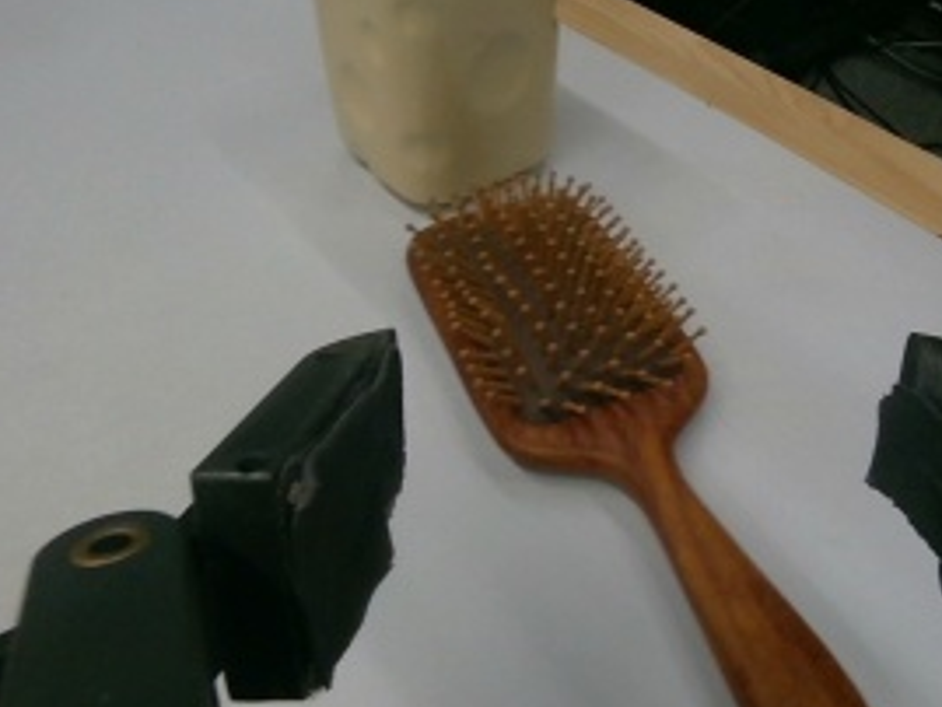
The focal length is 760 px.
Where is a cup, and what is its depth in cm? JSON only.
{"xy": [432, 54], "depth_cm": 28.7}
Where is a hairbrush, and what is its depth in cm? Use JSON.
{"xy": [600, 397], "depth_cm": 25.4}
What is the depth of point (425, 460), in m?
0.256
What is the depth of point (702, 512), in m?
0.230
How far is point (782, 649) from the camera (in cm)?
20.2
